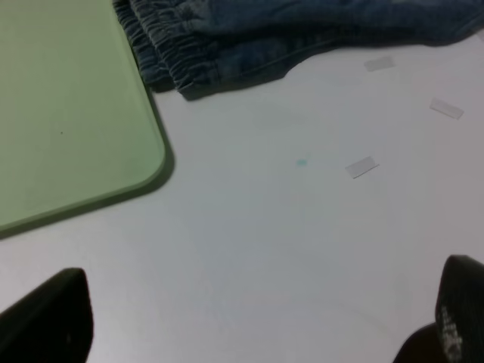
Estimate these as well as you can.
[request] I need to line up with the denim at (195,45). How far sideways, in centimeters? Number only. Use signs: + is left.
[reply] +4.4
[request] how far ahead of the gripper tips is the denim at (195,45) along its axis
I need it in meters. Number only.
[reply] 0.305
